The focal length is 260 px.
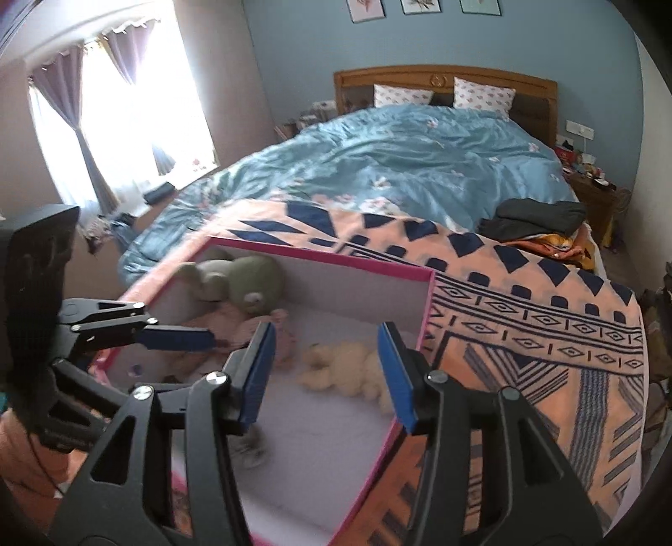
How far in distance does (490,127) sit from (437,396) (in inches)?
58.38

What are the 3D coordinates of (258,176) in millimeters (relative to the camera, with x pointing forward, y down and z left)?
(1114, -398, 310)

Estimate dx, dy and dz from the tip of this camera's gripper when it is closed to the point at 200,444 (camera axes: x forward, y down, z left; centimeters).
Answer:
(-8.0, 1.1, 3.4)

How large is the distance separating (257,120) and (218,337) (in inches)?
105.36

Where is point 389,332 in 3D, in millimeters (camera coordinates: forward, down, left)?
(107, 30, -27)

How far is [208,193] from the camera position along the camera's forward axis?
107.6 cm

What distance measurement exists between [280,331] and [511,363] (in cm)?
25.4

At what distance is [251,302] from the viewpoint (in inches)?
10.66

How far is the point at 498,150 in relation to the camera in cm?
97.9

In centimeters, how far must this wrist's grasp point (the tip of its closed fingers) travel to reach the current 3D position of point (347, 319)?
18.0

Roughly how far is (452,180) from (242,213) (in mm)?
629

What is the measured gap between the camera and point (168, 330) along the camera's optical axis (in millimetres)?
146

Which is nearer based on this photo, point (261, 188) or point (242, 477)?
point (242, 477)

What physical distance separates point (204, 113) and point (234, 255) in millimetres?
2302

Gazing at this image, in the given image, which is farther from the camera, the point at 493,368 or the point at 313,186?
the point at 313,186

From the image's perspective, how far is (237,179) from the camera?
1.15m

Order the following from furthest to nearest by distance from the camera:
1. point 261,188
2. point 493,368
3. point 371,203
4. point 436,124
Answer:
point 436,124 > point 261,188 > point 371,203 > point 493,368

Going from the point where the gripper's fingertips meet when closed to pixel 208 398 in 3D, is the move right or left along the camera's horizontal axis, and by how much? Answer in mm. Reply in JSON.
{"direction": "left", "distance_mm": 37}

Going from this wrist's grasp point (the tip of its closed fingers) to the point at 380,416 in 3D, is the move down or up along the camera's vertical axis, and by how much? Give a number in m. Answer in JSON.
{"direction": "down", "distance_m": 0.110}

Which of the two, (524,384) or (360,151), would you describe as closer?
(524,384)

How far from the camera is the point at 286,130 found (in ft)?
7.12

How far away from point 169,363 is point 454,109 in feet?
5.59

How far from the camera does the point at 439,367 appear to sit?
236mm

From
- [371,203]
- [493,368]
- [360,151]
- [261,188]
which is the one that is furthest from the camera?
[261,188]

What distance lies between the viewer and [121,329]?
130 millimetres

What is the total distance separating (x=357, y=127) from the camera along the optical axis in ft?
4.53

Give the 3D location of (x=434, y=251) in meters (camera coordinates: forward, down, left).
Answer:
(0.362, -0.018, -0.162)
